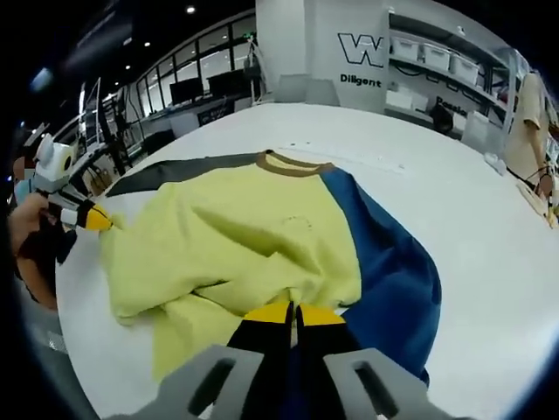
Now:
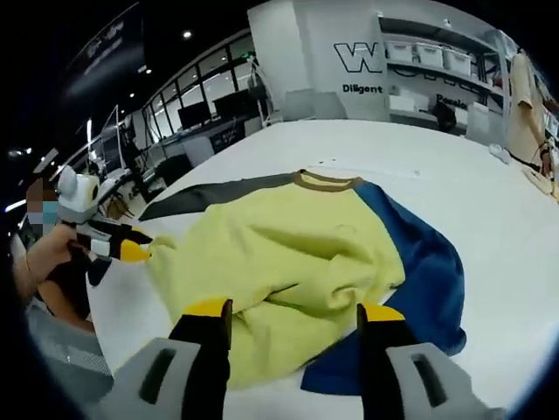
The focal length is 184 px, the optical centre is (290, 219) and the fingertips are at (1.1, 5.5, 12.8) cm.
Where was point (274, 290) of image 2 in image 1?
[200, 284]
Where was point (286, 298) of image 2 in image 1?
[213, 296]
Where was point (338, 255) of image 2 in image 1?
[278, 252]
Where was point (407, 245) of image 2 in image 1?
[372, 250]
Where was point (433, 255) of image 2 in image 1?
[405, 270]
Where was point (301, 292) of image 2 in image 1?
[230, 291]
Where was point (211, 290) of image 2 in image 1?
[144, 276]
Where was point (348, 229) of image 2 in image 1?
[301, 222]
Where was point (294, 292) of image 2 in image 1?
[222, 290]
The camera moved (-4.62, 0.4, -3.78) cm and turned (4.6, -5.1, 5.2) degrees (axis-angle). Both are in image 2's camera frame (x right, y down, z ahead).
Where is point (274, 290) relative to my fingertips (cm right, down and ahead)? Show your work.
Match in image 1: (200, 284)
Lens distortion: too large to triangulate
Depth ≈ 17.2 cm
Right of the camera ≈ -1.5 cm
Down from the camera ≈ 7.0 cm
Offset = (right, down, depth) - fingertips = (-1.5, 7.0, 17.2) - (1.1, 5.5, 12.8) = (-2.6, 1.5, 4.4) cm
Between the fingers? no
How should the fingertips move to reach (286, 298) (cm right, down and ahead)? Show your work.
Match in image 1: (213, 296)
Lens distortion: too large to triangulate
Depth ≈ 16.4 cm
Right of the camera ≈ -0.3 cm
Down from the camera ≈ 7.6 cm
Offset = (right, down, depth) - fingertips = (-0.3, 7.6, 16.4) - (1.1, 5.5, 12.8) = (-1.4, 2.1, 3.6) cm
Between the fingers? no
